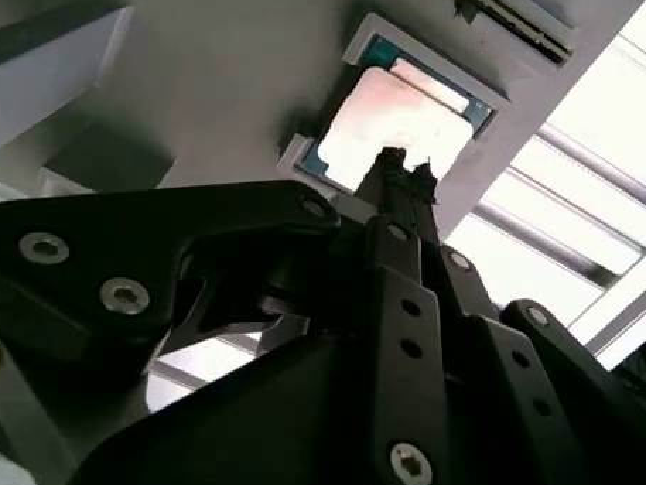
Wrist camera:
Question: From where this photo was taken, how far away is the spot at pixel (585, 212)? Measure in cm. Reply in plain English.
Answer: The depth is 22.4 cm.

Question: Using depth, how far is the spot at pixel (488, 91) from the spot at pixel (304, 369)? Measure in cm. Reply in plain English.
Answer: Straight line: 13.4 cm.

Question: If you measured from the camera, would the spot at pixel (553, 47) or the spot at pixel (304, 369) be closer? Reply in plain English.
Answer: Should be the spot at pixel (304, 369).

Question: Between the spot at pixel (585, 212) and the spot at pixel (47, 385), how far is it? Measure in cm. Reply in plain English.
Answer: Roughly 21.1 cm.

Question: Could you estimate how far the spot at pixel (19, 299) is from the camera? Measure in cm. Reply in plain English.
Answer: I'd say 7.1 cm.

